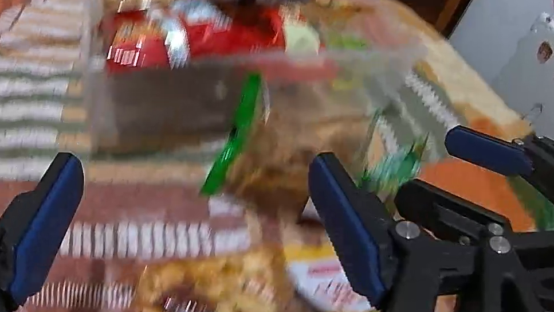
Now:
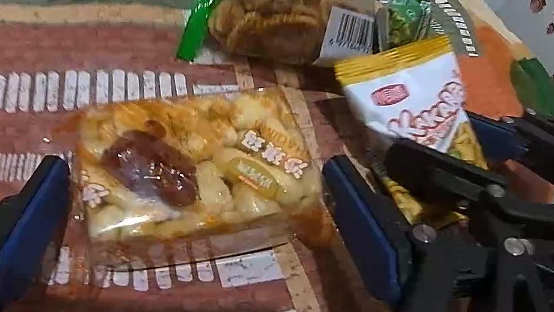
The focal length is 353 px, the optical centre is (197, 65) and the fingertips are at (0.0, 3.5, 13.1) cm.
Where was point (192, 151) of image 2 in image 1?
[213, 295]
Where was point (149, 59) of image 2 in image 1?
[180, 214]
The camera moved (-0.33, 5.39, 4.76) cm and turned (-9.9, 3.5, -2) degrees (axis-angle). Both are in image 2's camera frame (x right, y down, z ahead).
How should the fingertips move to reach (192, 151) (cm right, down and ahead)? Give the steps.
In image 1: (213, 295)
Lens distortion: too large to triangulate
Estimated depth ≈ 10.1 cm
Right of the camera = (x - centre x) × depth / focal length = (192 - 197) × 10.1 / 353 = -0.1 cm
Down from the camera = (y - centre y) × depth / focal length = (151 - 65) × 10.1 / 353 = 2.5 cm
From the fingertips = (right, down, depth) - fingertips = (-0.1, 2.5, 10.1) - (0.0, 3.5, 13.1) = (-0.1, -1.0, -3.0) cm
Between the fingers? maybe
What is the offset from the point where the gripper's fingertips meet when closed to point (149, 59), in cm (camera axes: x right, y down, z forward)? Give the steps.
In image 1: (180, 214)
Lens distortion: too large to triangulate
Estimated depth ≈ 15.5 cm
Right of the camera = (x - centre x) × depth / focal length = (149 - 197) × 15.5 / 353 = -2.1 cm
Down from the camera = (y - centre y) × depth / focal length = (59 - 65) × 15.5 / 353 = -0.3 cm
From the fingertips = (right, down, depth) - fingertips = (-2.1, -0.3, 15.5) - (0.0, 3.5, 13.1) = (-2.1, -3.8, 2.4) cm
Between the fingers? no
